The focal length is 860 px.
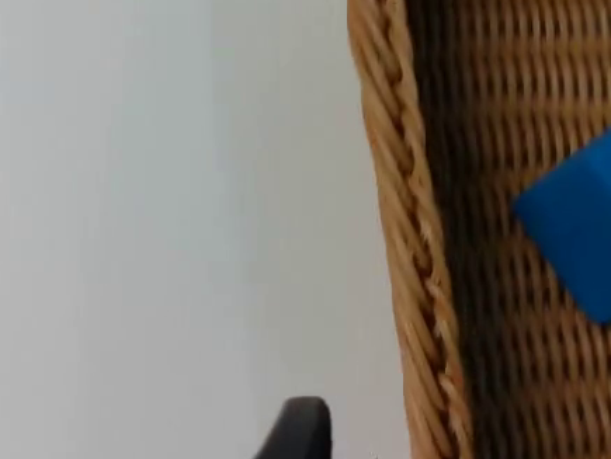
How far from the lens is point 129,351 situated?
276 millimetres

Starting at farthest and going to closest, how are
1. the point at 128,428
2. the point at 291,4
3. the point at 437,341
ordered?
the point at 291,4, the point at 128,428, the point at 437,341

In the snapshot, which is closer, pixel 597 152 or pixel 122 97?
pixel 597 152

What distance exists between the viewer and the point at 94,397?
271mm

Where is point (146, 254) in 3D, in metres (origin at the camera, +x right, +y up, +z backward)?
(-0.051, -0.008, -0.284)

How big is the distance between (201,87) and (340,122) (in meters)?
0.05

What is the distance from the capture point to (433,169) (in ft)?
0.99

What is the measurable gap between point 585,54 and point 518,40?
0.089ft

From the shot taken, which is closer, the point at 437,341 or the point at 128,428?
the point at 437,341

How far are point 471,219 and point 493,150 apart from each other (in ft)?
0.09

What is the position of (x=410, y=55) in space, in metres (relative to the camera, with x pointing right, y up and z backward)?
(0.030, 0.049, -0.241)

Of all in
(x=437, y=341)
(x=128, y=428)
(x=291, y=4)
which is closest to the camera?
(x=437, y=341)

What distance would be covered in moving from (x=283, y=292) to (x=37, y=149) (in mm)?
92

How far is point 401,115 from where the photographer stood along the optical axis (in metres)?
0.24

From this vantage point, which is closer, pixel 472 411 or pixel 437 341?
pixel 437 341

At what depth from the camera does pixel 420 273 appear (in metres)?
0.23

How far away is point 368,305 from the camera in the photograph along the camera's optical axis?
0.29m

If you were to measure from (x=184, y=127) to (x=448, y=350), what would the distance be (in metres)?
0.12

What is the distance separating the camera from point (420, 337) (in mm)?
228

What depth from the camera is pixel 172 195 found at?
289 millimetres

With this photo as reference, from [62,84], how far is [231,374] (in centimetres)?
11.1

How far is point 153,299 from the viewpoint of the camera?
0.28 metres

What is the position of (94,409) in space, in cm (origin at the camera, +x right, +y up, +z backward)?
(-6.4, -5.5, -27.0)
